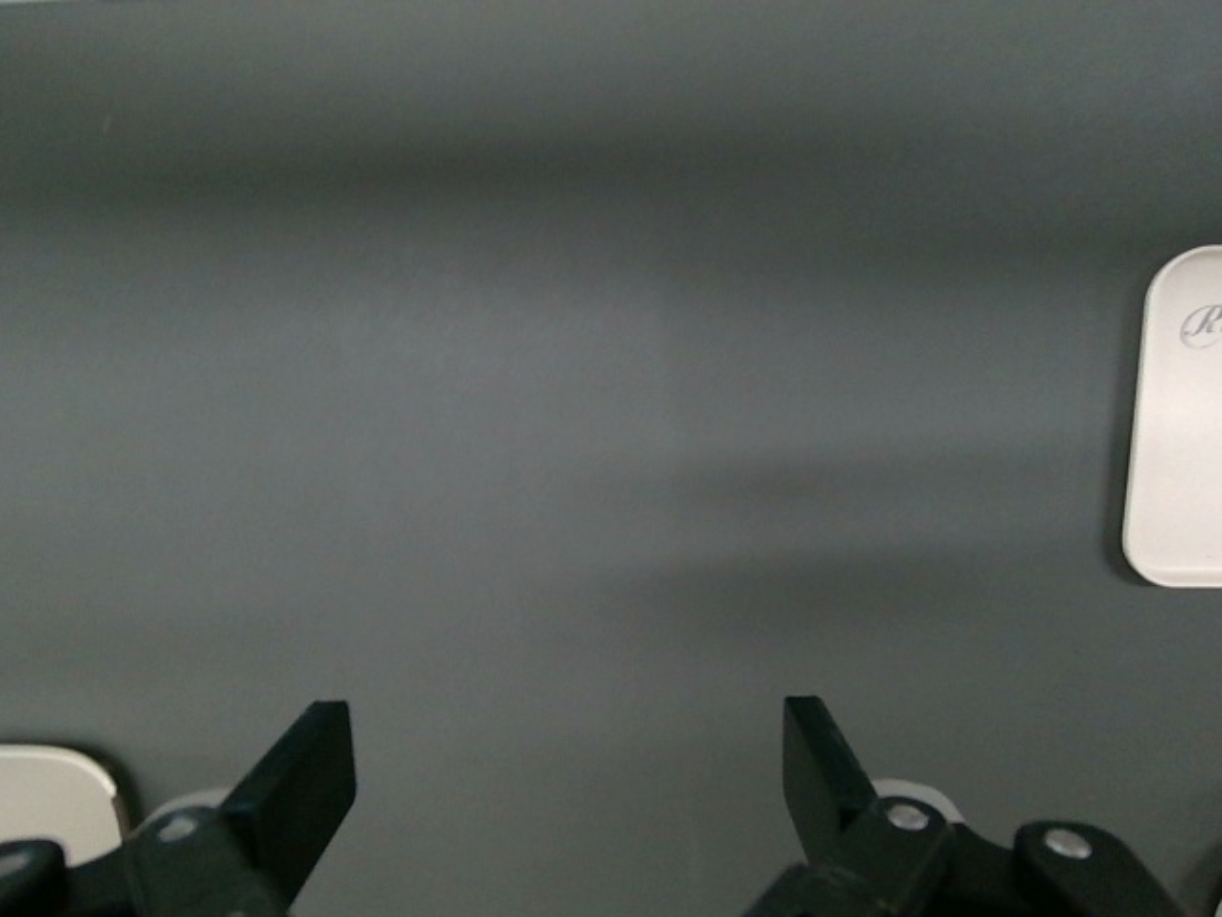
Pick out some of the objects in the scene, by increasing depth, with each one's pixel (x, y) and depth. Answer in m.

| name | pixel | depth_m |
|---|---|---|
| white rectangular plastic case | [1173, 518] | 0.489 |
| white rounded object | [63, 795] | 0.491 |

